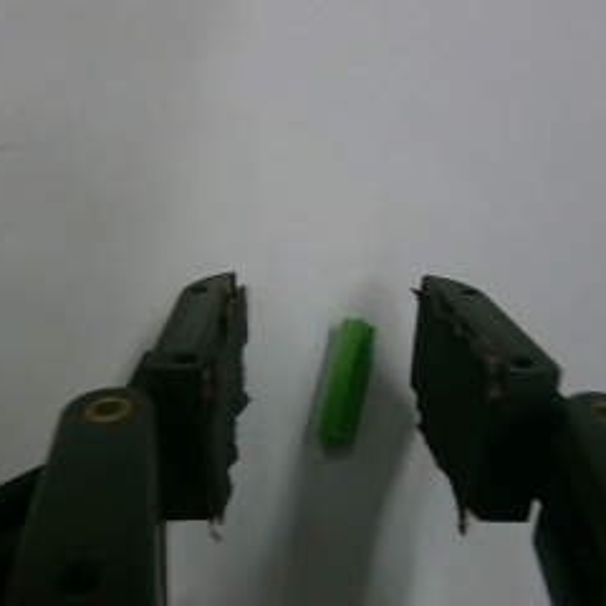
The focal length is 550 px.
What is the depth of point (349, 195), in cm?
12.8
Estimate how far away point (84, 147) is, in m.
0.12
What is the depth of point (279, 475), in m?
0.10
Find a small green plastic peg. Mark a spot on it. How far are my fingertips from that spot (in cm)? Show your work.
Where the fingertips would meet: pixel (324, 339), depth: about 11.4 cm
Small green plastic peg: pixel (347, 382), depth: about 10.9 cm
Ahead = object depth - fingertip depth = 10.9 - 11.4 = -0.5 cm
Right of the fingertips: about 0.4 cm
Down from the fingertips: about 0.8 cm
Straight-line distance = sqrt(ahead^2 + right^2 + down^2) = sqrt((-0.5)^2 + 0.4^2 + 0.8^2) = 1.0 cm
